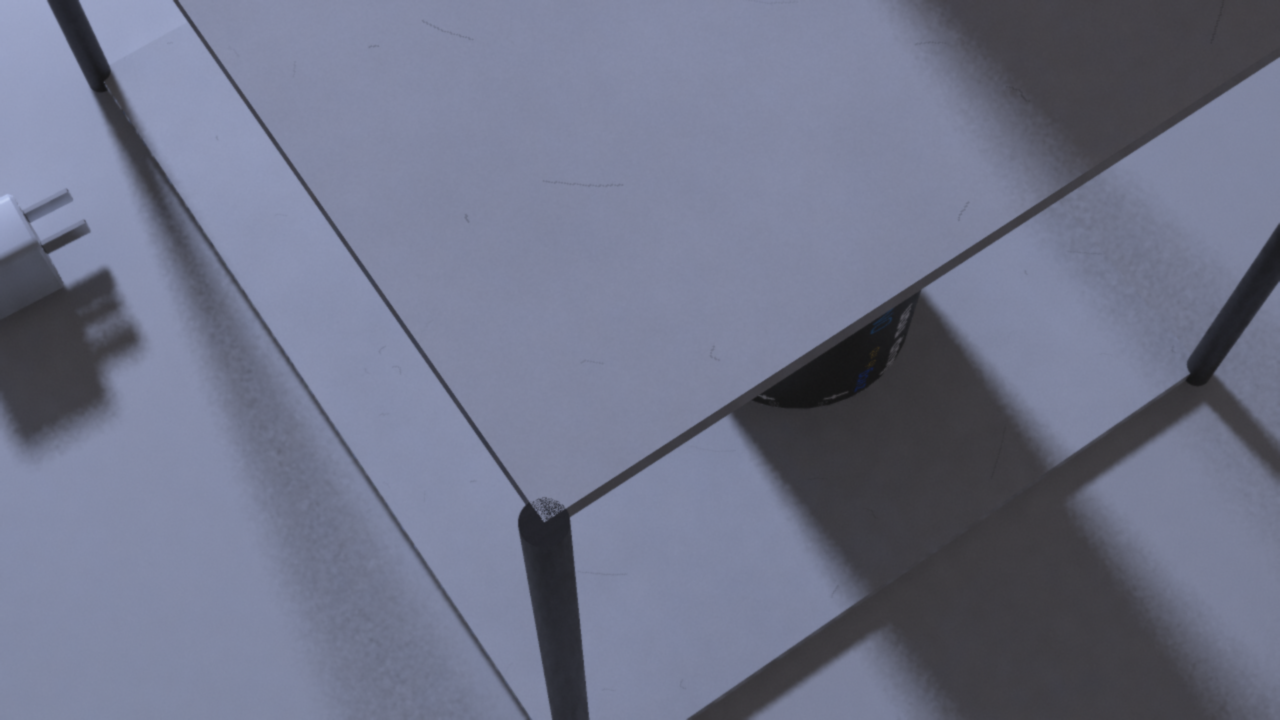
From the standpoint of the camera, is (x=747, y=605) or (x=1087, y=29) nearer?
(x=1087, y=29)

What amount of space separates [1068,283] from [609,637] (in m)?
0.185

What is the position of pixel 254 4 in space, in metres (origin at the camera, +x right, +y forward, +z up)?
(-0.073, 0.373, 0.067)

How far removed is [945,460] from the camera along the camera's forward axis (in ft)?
1.969

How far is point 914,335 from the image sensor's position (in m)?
0.616

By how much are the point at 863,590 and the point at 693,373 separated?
25.6cm

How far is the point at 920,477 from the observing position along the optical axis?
598 millimetres

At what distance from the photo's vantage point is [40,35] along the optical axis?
664 millimetres

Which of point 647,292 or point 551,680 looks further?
point 551,680

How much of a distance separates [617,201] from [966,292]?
286 mm

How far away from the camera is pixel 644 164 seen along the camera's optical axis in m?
0.360

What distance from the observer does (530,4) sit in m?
0.373

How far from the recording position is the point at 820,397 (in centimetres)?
59.4

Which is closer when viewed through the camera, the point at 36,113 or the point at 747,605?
the point at 747,605

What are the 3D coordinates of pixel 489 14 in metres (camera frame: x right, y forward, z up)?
(-0.028, 0.372, 0.065)

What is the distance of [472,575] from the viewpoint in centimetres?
58.6

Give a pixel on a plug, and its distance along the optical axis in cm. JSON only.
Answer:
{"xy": [29, 254], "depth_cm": 60.0}

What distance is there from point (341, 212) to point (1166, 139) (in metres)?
0.375
